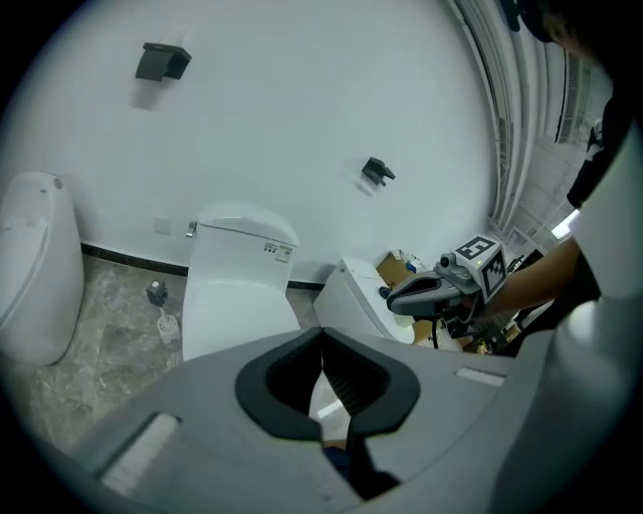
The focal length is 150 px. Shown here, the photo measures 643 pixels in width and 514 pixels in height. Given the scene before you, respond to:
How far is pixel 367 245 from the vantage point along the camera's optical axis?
1.288 meters

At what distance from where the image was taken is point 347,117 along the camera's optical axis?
59.4cm

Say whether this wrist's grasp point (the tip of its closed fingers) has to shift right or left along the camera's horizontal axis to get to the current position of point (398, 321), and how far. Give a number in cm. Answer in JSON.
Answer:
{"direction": "right", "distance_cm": 46.2}

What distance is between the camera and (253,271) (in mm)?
570

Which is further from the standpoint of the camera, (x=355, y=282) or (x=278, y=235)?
(x=355, y=282)

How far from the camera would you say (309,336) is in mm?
93

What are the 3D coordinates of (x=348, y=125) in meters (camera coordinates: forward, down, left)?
(0.624, -0.655, -0.139)

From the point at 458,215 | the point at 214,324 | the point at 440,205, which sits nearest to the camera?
the point at 214,324

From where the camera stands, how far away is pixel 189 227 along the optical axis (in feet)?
1.295

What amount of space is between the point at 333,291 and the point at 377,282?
341mm

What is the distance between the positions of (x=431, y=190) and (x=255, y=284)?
5.095 feet

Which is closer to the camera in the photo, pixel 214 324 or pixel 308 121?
pixel 214 324

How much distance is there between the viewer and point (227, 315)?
1.312 feet

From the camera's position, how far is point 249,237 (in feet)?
1.651

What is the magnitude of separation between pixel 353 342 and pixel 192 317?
45.9 cm

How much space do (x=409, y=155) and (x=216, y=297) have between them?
1319mm

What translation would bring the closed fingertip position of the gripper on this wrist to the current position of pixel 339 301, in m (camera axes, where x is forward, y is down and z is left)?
(0.910, 0.271, -0.120)

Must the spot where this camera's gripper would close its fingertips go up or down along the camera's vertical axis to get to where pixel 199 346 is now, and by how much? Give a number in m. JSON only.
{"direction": "down", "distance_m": 0.180}

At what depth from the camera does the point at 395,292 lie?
23.3 centimetres

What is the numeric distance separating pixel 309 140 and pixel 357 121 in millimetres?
275

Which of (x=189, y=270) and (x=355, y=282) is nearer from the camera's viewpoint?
(x=189, y=270)

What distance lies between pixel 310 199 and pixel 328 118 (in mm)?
427

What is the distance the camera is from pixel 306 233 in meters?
0.980

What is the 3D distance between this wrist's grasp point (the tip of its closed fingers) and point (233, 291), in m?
0.486

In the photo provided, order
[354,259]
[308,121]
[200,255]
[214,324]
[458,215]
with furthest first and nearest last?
[458,215]
[354,259]
[308,121]
[200,255]
[214,324]

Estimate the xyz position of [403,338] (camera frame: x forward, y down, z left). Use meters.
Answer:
(0.737, 0.480, -0.471)

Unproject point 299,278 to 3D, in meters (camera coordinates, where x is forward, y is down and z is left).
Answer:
(1.250, 0.198, 0.174)
